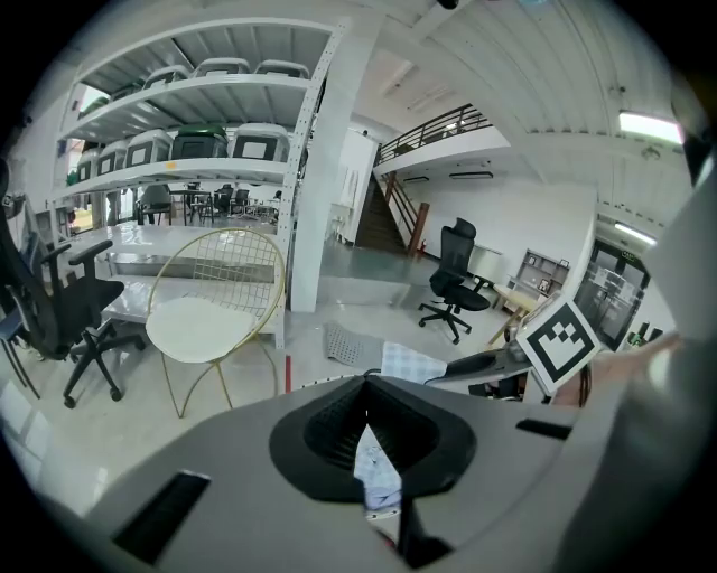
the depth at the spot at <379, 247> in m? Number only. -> 3.705
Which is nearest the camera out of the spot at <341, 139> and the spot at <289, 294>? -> spot at <341, 139>
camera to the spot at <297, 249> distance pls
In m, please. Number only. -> 1.189
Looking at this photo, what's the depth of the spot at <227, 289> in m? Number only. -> 1.167
